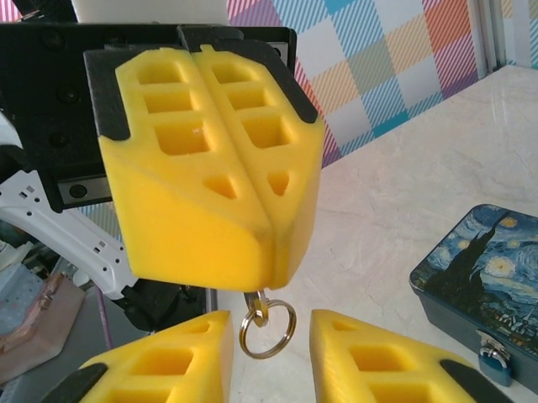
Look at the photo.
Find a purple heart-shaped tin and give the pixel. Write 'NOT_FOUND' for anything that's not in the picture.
NOT_FOUND
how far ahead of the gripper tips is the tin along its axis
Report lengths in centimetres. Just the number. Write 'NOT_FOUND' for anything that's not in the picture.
18.4
